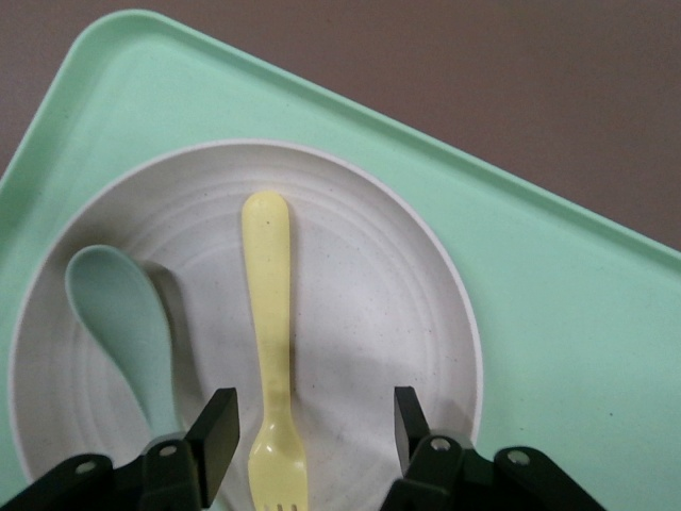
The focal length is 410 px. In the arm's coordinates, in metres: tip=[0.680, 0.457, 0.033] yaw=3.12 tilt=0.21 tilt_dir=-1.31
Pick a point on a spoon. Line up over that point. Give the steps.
Spoon: pixel (123, 319)
Spot straight below the gripper: (322, 391)
Offset right in the picture ~ -0.086 m
Offset up in the picture ~ 0.034 m
Picture right, in the arm's axes = (cos(yaw), sin(yaw)) = (cos(3.12), sin(3.12)) = (-1.000, 0.022)
Picture up, in the arm's axes = (-sin(yaw), cos(yaw)) = (-0.022, -1.000)
Move = offset right * picture right + offset up * picture up = -0.086 * (-1.000, 0.022) + 0.034 * (-0.022, -1.000) = (0.085, -0.036) m
Goal = tip + move = (0.680, 0.457) + (0.085, -0.036) = (0.765, 0.421) m
Distance to move = sqrt(0.085**2 + (-0.036)**2) = 0.092 m
Lined up before moving (within 0.02 m)? 0.092 >= 0.02, so no
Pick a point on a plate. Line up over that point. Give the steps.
Plate: pixel (374, 297)
Spot straight below the gripper: (322, 391)
Offset right in the picture ~ 0.024 m
Offset up in the picture ~ 0.043 m
Picture right, in the arm's axes = (cos(yaw), sin(yaw)) = (cos(3.12), sin(3.12)) = (-1.000, 0.022)
Picture up, in the arm's axes = (-sin(yaw), cos(yaw)) = (-0.022, -1.000)
Move = offset right * picture right + offset up * picture up = 0.024 * (-1.000, 0.022) + 0.043 * (-0.022, -1.000) = (-0.025, -0.042) m
Goal = tip + move = (0.680, 0.457) + (-0.025, -0.042) = (0.655, 0.415) m
Distance to move = sqrt((-0.025)**2 + (-0.042)**2) = 0.049 m
Lined up before moving (within 0.02 m)? 0.049 >= 0.02, so no
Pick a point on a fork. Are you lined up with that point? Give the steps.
Fork: pixel (270, 319)
Spot straight below the gripper: (322, 391)
Offset right in the picture ~ -0.023 m
Offset up in the picture ~ 0.034 m
Picture right, in the arm's axes = (cos(yaw), sin(yaw)) = (cos(3.12), sin(3.12)) = (-1.000, 0.022)
Picture up, in the arm's axes = (-sin(yaw), cos(yaw)) = (-0.022, -1.000)
Move = offset right * picture right + offset up * picture up = -0.023 * (-1.000, 0.022) + 0.034 * (-0.022, -1.000) = (0.022, -0.035) m
Goal = tip + move = (0.680, 0.457) + (0.022, -0.035) = (0.702, 0.422) m
Distance to move = sqrt(0.022**2 + (-0.035)**2) = 0.041 m
Lined up (within 0.02 m)? 0.041 >= 0.02, so no
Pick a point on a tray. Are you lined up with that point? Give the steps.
Tray: pixel (554, 319)
Spot straight below the gripper: (322, 391)
Offset right in the picture ~ 0.108 m
Offset up in the picture ~ 0.030 m
Picture right, in the arm's axes = (cos(yaw), sin(yaw)) = (cos(3.12), sin(3.12)) = (-1.000, 0.022)
Picture up, in the arm's axes = (-sin(yaw), cos(yaw)) = (-0.022, -1.000)
Move = offset right * picture right + offset up * picture up = 0.108 * (-1.000, 0.022) + 0.030 * (-0.022, -1.000) = (-0.109, -0.028) m
Goal = tip + move = (0.680, 0.457) + (-0.109, -0.028) = (0.571, 0.429) m
Distance to move = sqrt((-0.109)**2 + (-0.028)**2) = 0.113 m
Lined up (within 0.02 m)? 0.113 >= 0.02, so no
